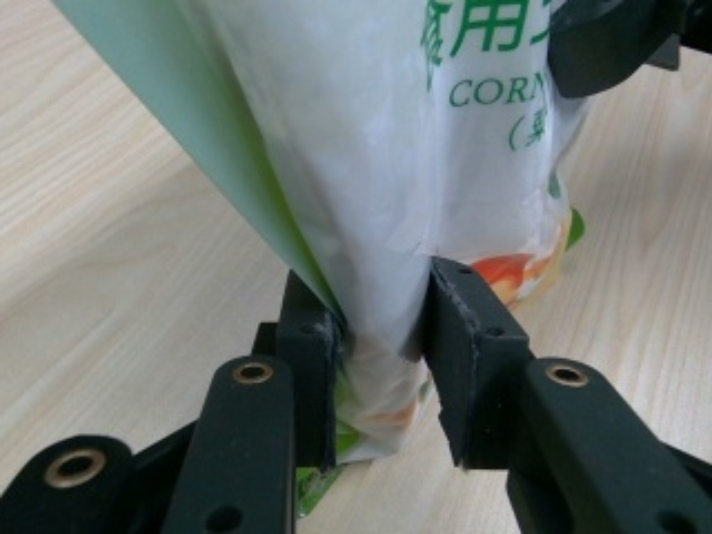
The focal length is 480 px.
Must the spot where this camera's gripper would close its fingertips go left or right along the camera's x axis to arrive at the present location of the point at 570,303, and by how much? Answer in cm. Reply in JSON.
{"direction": "right", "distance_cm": 7.6}

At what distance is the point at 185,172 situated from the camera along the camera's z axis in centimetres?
21.1

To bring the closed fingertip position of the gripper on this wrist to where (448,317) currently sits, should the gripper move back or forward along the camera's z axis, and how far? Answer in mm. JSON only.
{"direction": "back", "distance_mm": 28}

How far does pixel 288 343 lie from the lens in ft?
0.247

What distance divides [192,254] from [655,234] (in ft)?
0.642

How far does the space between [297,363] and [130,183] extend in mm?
164

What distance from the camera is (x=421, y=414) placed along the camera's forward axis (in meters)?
0.152

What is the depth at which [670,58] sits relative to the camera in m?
0.305

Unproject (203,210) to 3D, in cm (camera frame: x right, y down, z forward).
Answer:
(-6.4, -2.4, 19.9)

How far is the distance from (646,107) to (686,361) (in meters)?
0.162

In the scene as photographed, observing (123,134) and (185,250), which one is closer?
(185,250)

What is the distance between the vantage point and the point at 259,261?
186mm

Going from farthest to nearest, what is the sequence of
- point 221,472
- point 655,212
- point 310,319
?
point 655,212 > point 310,319 > point 221,472

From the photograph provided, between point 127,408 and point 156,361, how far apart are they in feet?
0.056

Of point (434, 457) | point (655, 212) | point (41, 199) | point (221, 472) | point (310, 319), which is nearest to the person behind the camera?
point (221, 472)

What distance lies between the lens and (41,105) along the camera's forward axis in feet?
0.756

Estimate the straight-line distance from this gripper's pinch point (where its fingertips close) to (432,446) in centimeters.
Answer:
6.2

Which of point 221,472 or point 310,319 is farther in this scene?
point 310,319

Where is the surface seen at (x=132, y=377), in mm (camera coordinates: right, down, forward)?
(-73, 36, 153)

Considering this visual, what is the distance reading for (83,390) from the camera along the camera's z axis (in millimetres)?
149

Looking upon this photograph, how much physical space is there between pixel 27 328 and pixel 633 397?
0.680 ft

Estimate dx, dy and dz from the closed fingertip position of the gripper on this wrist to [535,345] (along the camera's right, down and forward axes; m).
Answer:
(0.058, 0.021, 0.060)

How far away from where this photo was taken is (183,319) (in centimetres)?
16.8

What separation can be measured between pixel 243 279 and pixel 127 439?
0.218ft

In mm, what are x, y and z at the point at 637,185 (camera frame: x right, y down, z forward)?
(133, -38, 232)

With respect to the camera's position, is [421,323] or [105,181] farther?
[105,181]

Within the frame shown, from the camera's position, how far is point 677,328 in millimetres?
185
